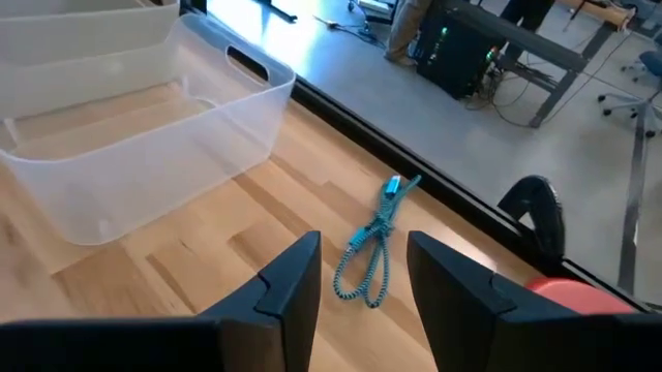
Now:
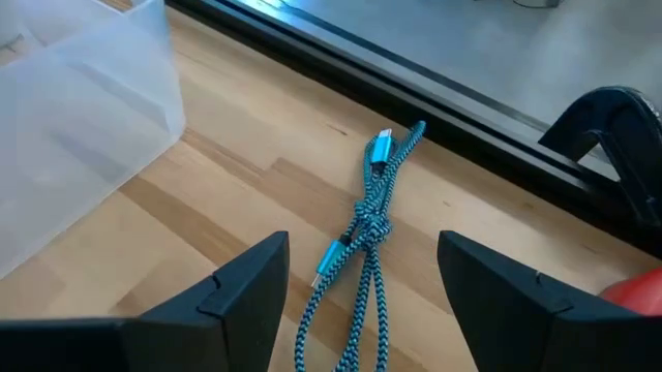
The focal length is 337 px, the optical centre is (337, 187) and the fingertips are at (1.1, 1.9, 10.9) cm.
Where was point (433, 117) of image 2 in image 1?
[427, 174]
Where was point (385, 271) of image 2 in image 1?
[389, 251]
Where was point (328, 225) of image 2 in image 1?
[355, 223]
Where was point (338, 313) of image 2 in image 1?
[358, 269]
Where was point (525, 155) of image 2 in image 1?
[485, 209]
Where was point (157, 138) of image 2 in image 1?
[257, 156]
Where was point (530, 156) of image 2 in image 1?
[487, 210]
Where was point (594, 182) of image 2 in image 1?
[521, 230]
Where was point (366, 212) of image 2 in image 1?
[382, 215]
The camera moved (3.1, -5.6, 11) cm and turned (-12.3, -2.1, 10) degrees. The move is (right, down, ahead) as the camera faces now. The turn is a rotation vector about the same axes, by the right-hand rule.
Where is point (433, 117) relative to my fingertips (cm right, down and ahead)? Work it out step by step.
Same point in image 1: (427, 174)
Lens distortion: small
Without the rotation = (427, 174) rotated by (12.3, 2.1, -10) degrees = (434, 82)
Disparity in y = 82 - 117 = -35 px
Pixels from centre = 82 - 187 = -105 px
Depth = (focal length * move down - pixels from centre * move ahead) / disparity = (337 * (-5.6) - (-105) * 11) / (-35) = (-1887.2 - (-1155)) / (-35) = -732.2 / (-35) = 20.9 cm
Right of the camera = (x - centre x) * depth / focal length = (433 - 337) * 20.9 / 337 = 6.0 cm
Down from the camera = (y - centre y) * depth / focal length = (117 - 187) * 20.9 / 337 = -4.3 cm
Offset = (right, down, depth) - fingertips = (6.0, -4.3, 20.9) - (1.1, 1.9, 10.9) = (4.9, -6.2, 10.0) cm
Between the fingers? no
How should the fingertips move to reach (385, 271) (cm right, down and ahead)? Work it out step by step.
Same point in image 1: (389, 251)
Lens distortion: small
Without the rotation = (389, 251) rotated by (12.3, 2.1, -10) degrees = (405, 167)
Disparity in y = 167 - 271 = -104 px
Pixels from centre = 167 - 187 = -20 px
Depth = (focal length * move down - pixels from centre * move ahead) / disparity = (337 * (-5.6) - (-20) * 11) / (-104) = (-1887.2 - (-220)) / (-104) = -1667.2 / (-104) = 16.0 cm
Right of the camera = (x - centre x) * depth / focal length = (385 - 337) * 16.0 / 337 = 2.3 cm
Down from the camera = (y - centre y) * depth / focal length = (271 - 187) * 16.0 / 337 = 4.0 cm
Offset = (right, down, depth) - fingertips = (2.3, 4.0, 16.0) - (1.1, 1.9, 10.9) = (1.2, 2.1, 5.1) cm
Between the fingers? no
